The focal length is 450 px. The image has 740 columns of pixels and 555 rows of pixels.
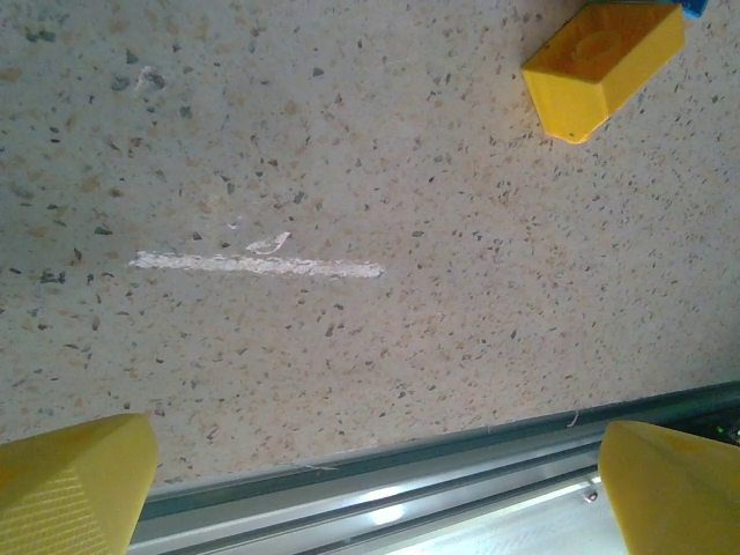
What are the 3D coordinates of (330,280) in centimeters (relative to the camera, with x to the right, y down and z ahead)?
(-1.4, 0.1, 15.4)

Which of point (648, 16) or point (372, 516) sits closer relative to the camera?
point (648, 16)

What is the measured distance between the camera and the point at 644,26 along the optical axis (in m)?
0.126

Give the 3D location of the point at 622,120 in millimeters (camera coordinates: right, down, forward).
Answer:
(101, -63, 179)

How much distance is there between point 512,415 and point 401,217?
162mm

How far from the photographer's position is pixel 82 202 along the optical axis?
0.360 ft

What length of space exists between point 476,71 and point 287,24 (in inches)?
2.40

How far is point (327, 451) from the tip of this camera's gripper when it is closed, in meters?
0.117

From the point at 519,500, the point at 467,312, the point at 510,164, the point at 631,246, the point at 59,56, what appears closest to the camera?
the point at 59,56

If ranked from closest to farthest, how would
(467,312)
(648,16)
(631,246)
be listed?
(648,16), (467,312), (631,246)

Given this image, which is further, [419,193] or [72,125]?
[419,193]

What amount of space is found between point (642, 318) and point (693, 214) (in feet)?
0.222

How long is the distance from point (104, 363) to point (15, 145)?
6.5 centimetres

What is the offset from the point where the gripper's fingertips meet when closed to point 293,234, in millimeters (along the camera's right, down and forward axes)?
(-25, -47, 46)

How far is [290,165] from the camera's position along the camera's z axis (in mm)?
128

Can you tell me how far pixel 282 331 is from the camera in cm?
15.6

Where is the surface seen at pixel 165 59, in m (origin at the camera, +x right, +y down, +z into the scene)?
(-0.047, -0.050, 0.103)

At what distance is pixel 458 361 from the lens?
0.210 metres

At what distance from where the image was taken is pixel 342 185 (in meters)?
0.139

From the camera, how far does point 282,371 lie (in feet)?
0.542

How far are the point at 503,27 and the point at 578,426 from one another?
11.15 inches

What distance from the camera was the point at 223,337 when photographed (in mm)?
147

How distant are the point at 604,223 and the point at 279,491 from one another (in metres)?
0.197

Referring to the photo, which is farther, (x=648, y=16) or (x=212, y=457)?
(x=212, y=457)

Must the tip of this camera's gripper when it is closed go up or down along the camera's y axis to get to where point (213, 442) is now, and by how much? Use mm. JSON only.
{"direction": "down", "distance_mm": 28}

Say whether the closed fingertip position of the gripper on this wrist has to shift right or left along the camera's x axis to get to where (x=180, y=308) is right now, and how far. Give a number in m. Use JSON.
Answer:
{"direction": "left", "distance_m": 0.058}

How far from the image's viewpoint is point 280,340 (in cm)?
15.8
